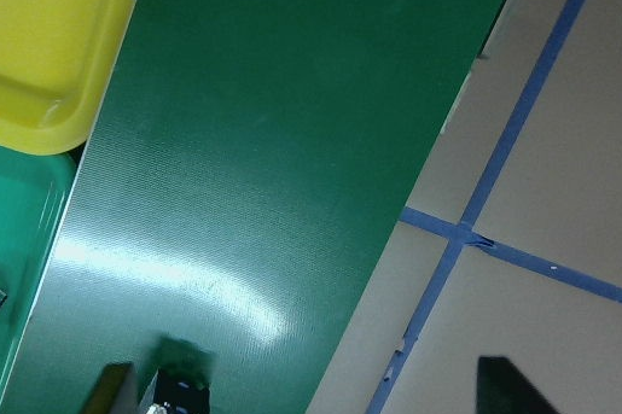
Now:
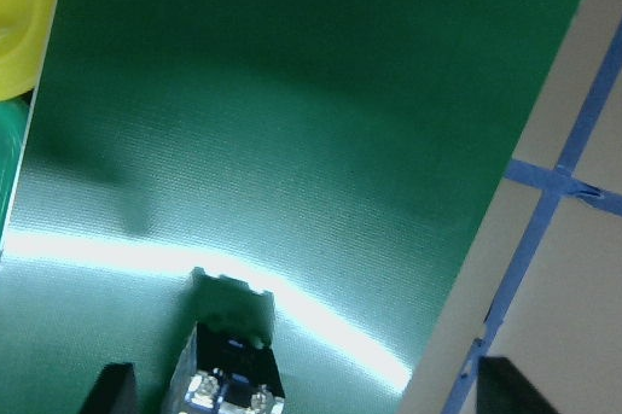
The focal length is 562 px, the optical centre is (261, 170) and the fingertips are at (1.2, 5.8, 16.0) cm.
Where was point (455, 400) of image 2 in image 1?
[379, 399]
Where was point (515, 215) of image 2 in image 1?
[428, 256]
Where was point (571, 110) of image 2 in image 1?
[474, 176]
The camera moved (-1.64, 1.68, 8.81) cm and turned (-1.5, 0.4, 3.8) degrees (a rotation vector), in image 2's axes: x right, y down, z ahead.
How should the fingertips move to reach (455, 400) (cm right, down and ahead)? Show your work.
Match in image 1: (379, 399)
Lens distortion: small
Corrected for the turn = (379, 399) rotated by (1.5, -0.4, -3.8) degrees = (388, 374)
Disparity in x = 388 - 455 = -67 px
Pixels from centre = 388 - 261 = 127 px
Depth = (focal length * move right - pixels from centre * move ahead) / disparity = (562 * (-1.64) - 127 * 8.81) / (-67) = (-921.68 - 1118.87) / (-67) = -2040.55 / (-67) = 30.5 cm
Right of the camera = (x - centre x) * depth / focal length = (455 - 261) * 30.5 / 562 = 10.5 cm
Down from the camera = (y - centre y) * depth / focal length = (400 - 170) * 30.5 / 562 = 12.5 cm
From the fingertips = (right, down, depth) - fingertips = (10.5, 12.5, 30.5) - (1.2, 5.8, 16.0) = (9.3, 6.7, 14.5) cm
Is that point where the fingertips would close? no
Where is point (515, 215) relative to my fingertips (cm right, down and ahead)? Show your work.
Match in image 1: (428, 256)
Lens distortion: small
Corrected for the turn = (428, 256) rotated by (1.5, -0.4, -3.8) degrees = (428, 230)
Disparity in x = 428 - 515 = -87 px
Pixels from centre = 428 - 261 = 167 px
Depth = (focal length * move right - pixels from centre * move ahead) / disparity = (562 * (-1.64) - 167 * 8.81) / (-87) = (-921.68 - 1471.27) / (-87) = -2392.95 / (-87) = 27.5 cm
Right of the camera = (x - centre x) * depth / focal length = (515 - 261) * 27.5 / 562 = 12.4 cm
Down from the camera = (y - centre y) * depth / focal length = (215 - 170) * 27.5 / 562 = 2.2 cm
From the fingertips = (right, down, depth) - fingertips = (12.4, 2.2, 27.5) - (1.2, 5.8, 16.0) = (11.2, -3.6, 11.5) cm
Is that point where the fingertips would close? no
